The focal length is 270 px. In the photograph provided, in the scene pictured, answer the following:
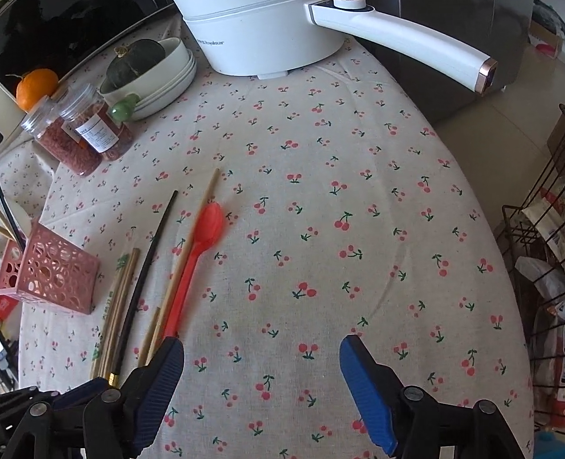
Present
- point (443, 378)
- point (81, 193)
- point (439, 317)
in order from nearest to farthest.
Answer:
point (443, 378) → point (439, 317) → point (81, 193)

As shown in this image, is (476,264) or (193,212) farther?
(193,212)

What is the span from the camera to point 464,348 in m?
0.15

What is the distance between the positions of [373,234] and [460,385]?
136 mm

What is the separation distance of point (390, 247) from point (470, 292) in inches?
2.95

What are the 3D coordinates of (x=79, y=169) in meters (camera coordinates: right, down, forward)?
(-0.308, -0.107, 0.333)

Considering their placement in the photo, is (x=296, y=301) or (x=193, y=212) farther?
(x=193, y=212)

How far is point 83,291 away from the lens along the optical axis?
233 millimetres

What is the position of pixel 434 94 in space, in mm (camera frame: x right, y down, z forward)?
(370, -340, 537)

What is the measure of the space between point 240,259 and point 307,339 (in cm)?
8.7

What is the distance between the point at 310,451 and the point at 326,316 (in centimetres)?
10.0

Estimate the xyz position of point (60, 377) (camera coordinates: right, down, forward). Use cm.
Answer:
(-25.7, 16.1, 20.3)

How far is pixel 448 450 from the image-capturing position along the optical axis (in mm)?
117

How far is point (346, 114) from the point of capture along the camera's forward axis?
28.4 centimetres

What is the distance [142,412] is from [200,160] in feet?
0.90

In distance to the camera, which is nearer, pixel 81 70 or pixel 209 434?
pixel 209 434

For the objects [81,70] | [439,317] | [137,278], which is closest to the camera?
[439,317]

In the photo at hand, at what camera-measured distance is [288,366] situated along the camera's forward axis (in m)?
0.18

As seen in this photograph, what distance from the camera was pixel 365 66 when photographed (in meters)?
0.33

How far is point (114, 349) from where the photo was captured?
0.685 ft

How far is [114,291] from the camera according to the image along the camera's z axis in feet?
0.77

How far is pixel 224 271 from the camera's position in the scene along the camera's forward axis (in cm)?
22.5

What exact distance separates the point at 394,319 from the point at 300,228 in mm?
105
